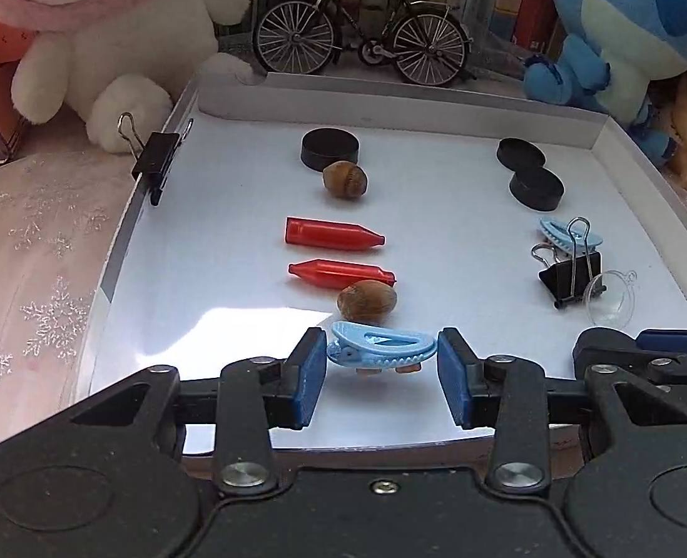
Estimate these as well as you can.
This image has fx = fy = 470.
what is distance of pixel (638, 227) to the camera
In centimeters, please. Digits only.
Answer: 26.1
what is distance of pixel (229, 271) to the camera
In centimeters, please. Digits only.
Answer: 20.3
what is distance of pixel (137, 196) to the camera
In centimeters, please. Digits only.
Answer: 19.0
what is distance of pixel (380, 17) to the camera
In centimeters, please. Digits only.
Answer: 34.7
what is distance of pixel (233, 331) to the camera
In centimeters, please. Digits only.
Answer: 18.5
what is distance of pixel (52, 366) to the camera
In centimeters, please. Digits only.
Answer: 16.4
